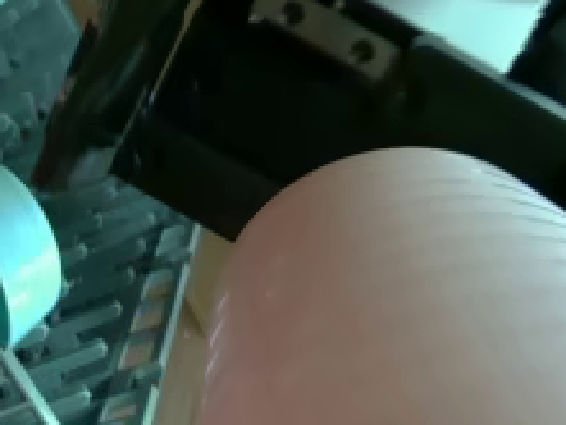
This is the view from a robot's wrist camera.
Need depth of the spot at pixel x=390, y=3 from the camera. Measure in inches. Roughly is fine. around 8 inches
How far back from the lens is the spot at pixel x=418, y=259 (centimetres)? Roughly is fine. around 9 centimetres
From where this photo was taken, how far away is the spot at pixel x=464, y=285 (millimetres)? around 83 millimetres
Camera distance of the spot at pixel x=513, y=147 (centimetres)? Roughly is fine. around 20 centimetres
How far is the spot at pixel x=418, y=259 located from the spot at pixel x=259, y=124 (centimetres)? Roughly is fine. around 13 centimetres
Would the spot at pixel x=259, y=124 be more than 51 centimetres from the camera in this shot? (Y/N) N
